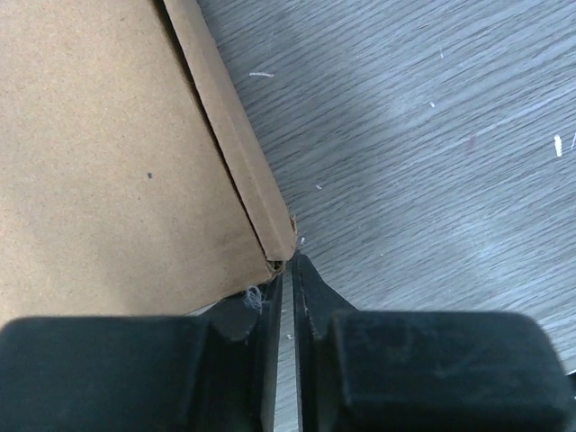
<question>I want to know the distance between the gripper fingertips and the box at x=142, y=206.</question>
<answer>approx. 6.2 cm</answer>
